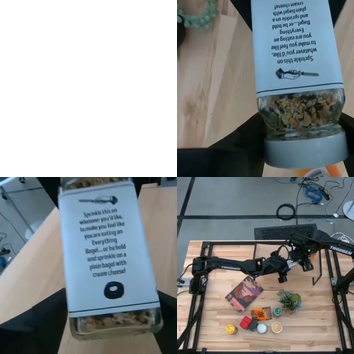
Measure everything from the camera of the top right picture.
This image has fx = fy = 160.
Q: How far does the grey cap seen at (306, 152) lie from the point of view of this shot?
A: 6.9 cm
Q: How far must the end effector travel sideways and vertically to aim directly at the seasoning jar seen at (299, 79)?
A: 0.5 cm left / 3.4 cm up
